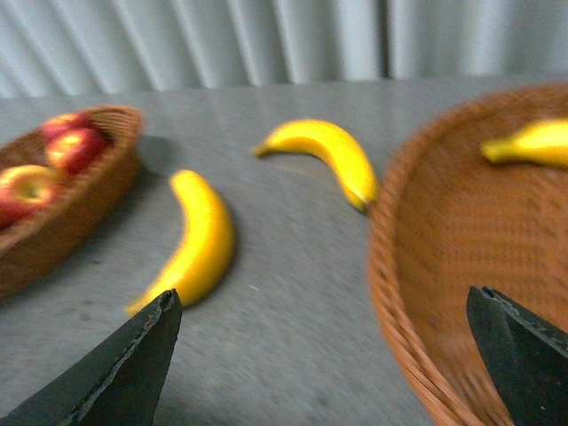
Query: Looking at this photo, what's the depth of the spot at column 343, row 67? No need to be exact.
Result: 23 inches
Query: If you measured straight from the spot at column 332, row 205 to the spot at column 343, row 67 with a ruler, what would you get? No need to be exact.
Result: 13 inches
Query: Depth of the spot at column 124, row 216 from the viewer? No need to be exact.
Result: 16 inches
